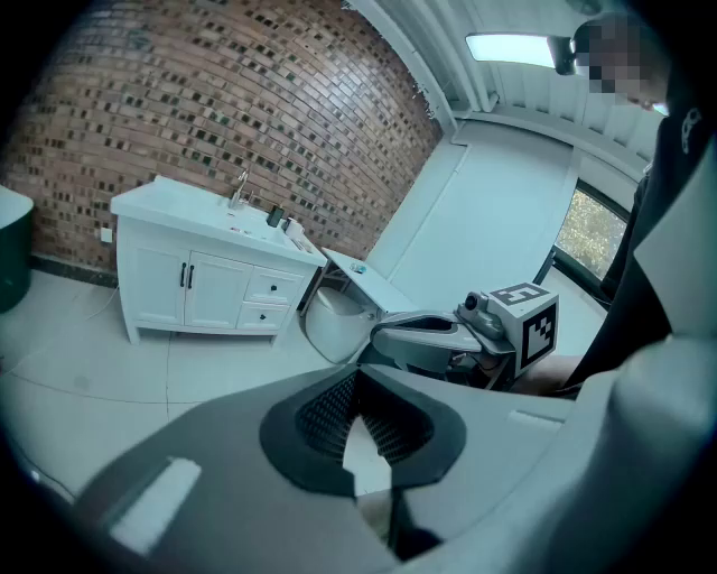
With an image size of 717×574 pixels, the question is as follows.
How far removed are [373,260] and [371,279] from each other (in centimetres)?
50.7

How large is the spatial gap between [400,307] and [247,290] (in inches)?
36.38

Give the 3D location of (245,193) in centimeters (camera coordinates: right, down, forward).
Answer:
(-69.5, -57.9, 85.3)

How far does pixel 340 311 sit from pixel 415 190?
1.40 m

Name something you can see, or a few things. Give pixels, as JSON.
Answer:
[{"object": "doors", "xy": [178, 290]}]

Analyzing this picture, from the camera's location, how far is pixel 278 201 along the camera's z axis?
1.00m

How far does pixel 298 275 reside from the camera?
0.92 m

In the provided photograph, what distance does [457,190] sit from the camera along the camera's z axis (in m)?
1.25

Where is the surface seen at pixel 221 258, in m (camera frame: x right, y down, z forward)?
(-0.603, -0.126, 0.619)

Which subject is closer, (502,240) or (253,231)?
(253,231)

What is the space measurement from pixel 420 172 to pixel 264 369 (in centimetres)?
222.3

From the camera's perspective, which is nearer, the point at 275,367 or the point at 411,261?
the point at 275,367

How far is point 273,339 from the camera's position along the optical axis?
3.672 ft

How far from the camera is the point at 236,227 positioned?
2.663ft

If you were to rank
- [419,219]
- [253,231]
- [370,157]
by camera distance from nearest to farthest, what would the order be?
[253,231], [370,157], [419,219]

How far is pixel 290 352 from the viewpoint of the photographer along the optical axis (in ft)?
4.00

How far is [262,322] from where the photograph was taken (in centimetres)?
95.6

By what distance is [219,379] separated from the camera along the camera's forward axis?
724 millimetres
